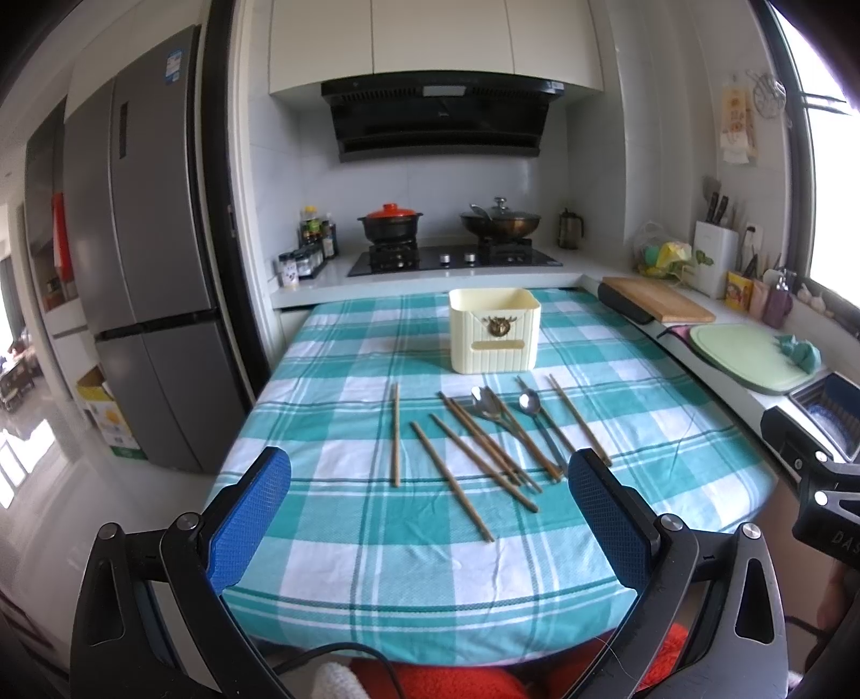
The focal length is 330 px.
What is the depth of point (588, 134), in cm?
108.9
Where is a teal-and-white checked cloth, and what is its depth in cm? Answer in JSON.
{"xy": [359, 559], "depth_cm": 29.9}
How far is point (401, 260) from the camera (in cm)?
120.3
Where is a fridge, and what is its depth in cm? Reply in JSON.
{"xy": [156, 321], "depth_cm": 92.1}
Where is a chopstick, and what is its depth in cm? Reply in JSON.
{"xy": [437, 459], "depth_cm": 43.1}
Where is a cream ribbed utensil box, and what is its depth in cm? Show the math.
Location: (494, 323)
Edges: (450, 332), (538, 329)
Span in the image = √((538 - 450)² + (332 - 329)²) = 88 px
Actual span ≈ 16.0 cm
Distance from the camera = focal length × actual span / span in the image = 330 × 16.0 / 88 = 60.0 cm
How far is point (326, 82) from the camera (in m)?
0.828
